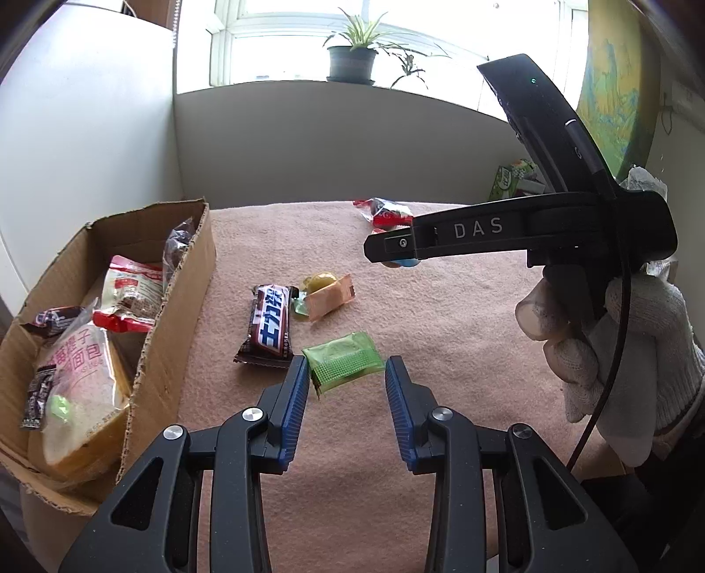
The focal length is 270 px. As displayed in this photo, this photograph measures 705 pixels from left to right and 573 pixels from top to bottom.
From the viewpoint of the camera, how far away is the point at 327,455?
0.130 metres

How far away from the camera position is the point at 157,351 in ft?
0.358

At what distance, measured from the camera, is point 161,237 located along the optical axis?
0.224 meters

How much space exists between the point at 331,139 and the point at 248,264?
0.591 m

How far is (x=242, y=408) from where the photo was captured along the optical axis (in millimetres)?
146

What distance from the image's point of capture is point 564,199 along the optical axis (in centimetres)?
6.7

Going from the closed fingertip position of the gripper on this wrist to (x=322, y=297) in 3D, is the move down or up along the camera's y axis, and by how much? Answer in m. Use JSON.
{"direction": "up", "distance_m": 0.031}

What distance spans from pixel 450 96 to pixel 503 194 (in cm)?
94.9

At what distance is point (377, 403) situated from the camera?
158mm

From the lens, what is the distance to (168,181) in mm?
540

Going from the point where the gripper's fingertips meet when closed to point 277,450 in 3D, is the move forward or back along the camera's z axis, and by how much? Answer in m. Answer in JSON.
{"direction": "back", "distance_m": 0.064}

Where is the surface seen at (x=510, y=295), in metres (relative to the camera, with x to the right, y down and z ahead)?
(0.176, 0.003, 0.255)

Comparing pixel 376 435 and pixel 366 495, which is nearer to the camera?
pixel 366 495

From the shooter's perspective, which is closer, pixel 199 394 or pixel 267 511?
pixel 267 511

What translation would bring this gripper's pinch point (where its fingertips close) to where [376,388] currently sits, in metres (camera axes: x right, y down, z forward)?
(0.019, 0.027, 0.036)

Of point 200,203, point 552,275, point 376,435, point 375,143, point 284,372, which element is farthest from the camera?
point 375,143

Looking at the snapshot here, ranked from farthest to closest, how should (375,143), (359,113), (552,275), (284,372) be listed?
(375,143), (359,113), (284,372), (552,275)

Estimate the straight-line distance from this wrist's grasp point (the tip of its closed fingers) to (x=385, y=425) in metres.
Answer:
0.052

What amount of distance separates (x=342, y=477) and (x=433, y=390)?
83 millimetres

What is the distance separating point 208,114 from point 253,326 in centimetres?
68.3

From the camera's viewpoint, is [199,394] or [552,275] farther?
[199,394]

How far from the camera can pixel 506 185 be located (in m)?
0.833

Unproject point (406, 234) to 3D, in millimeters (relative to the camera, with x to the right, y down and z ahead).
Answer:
(33, -33, 148)

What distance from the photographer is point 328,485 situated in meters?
0.117

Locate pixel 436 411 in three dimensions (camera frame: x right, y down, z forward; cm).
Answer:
(2.7, 3.6, 7.4)

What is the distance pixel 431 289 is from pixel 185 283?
0.207 metres

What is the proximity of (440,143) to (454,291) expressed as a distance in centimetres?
72.2
